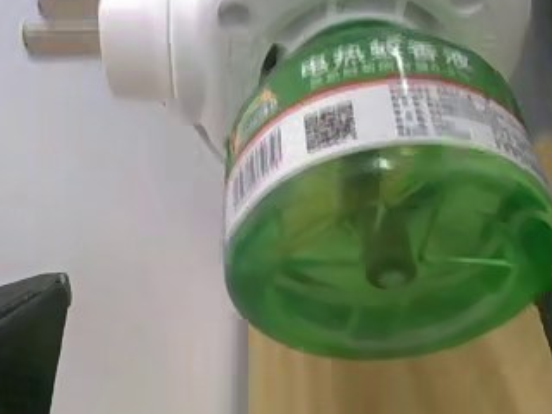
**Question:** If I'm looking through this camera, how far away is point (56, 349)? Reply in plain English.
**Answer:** It's roughly 0.091 m from the lens.

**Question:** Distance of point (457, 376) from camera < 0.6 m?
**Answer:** Yes

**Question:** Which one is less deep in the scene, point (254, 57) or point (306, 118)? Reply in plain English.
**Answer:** Point (306, 118), by the look of it.

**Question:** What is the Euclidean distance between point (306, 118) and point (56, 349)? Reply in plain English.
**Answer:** Somewhere around 0.046 m.

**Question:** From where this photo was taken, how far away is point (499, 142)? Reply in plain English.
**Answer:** About 0.083 m from the camera.

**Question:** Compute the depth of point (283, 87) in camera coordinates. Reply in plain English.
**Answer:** Close to 0.091 m.

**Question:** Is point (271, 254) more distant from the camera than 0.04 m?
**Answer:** Yes

